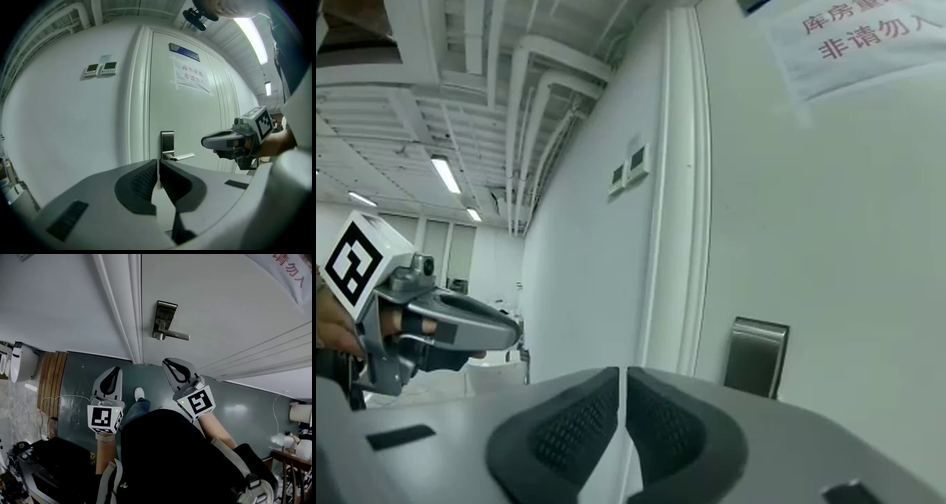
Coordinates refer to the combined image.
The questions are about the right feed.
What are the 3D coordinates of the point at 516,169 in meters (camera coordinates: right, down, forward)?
(-1.392, -1.026, 2.289)

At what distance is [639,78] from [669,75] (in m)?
0.361

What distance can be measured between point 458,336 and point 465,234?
16.725ft

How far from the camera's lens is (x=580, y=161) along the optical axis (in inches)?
47.72

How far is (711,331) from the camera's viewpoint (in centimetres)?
28.5

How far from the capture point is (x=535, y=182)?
2464mm

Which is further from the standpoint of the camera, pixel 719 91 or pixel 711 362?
pixel 719 91

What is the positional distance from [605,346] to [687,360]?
29.1 centimetres

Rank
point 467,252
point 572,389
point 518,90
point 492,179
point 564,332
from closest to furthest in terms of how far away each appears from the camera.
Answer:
1. point 572,389
2. point 564,332
3. point 518,90
4. point 492,179
5. point 467,252

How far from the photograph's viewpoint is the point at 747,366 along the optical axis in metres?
0.216

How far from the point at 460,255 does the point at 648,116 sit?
193.28 inches

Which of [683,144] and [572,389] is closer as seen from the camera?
[572,389]

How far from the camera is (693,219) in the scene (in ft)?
1.158

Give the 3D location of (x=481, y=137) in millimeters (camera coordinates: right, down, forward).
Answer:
(-1535, -1216, 1757)

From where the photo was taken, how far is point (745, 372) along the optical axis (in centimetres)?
21.5

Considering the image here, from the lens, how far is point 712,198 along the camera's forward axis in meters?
0.333

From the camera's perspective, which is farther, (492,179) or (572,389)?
(492,179)

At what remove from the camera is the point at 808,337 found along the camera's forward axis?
0.575 ft

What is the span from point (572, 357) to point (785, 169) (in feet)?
2.767

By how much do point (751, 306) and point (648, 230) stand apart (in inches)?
10.94

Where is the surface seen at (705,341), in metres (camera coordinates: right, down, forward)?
(0.114, 0.133, 0.288)

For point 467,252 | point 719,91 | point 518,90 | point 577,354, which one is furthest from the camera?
point 467,252

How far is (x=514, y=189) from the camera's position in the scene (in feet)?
8.994
